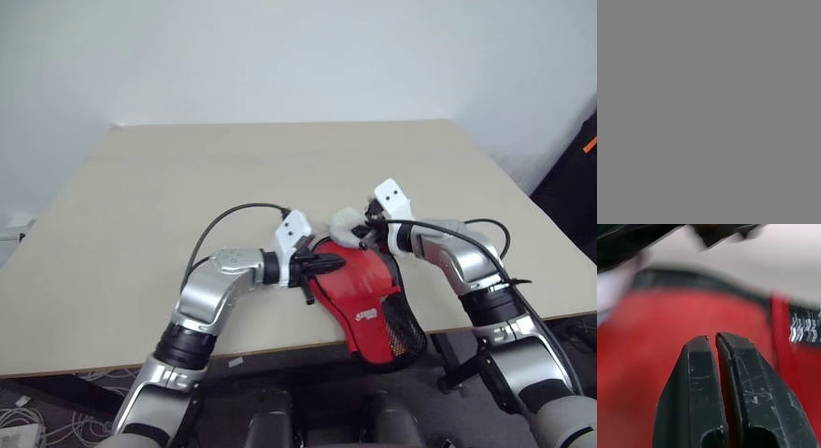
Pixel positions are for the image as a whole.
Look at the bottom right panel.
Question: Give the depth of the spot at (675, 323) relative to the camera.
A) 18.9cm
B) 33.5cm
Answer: A

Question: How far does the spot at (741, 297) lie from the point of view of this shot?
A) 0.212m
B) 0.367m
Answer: A

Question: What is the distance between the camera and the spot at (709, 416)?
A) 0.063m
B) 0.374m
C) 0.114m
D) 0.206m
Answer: A

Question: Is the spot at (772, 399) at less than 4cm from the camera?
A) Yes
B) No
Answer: B

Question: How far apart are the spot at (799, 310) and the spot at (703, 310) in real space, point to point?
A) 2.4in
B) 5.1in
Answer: A

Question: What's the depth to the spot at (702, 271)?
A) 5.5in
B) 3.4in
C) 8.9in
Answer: C

